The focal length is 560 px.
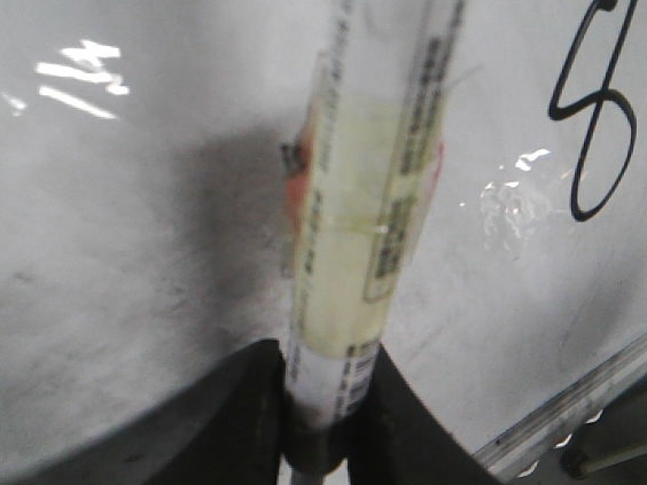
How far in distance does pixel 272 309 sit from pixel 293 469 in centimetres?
3.2

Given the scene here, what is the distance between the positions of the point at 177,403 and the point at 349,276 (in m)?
0.055

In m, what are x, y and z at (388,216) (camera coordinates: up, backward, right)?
(0.004, -0.076, 0.009)

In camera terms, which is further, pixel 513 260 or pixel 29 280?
pixel 513 260

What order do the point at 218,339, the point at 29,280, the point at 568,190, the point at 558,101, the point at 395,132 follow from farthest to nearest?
1. the point at 568,190
2. the point at 558,101
3. the point at 218,339
4. the point at 29,280
5. the point at 395,132

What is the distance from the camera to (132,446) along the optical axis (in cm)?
11.3

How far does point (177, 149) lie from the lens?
97 mm

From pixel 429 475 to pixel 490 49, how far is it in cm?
10.5

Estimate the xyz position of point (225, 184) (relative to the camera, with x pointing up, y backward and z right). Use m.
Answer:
(0.011, -0.105, -0.018)

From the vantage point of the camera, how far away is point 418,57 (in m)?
0.063

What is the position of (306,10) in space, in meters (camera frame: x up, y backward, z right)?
(0.043, -0.103, -0.003)

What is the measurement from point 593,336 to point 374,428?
182 mm

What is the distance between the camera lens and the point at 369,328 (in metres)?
0.090

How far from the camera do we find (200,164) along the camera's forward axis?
10.1 cm

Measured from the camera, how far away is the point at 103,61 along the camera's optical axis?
0.085m

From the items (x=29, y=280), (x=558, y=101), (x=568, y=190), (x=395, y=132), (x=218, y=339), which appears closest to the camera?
(x=395, y=132)

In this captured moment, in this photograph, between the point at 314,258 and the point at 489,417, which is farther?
the point at 489,417

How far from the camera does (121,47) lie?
0.283 ft

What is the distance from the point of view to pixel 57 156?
8.6cm

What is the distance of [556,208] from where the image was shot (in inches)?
7.22

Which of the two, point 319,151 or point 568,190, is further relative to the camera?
point 568,190

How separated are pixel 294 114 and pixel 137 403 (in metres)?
0.063

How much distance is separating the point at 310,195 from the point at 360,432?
41 mm
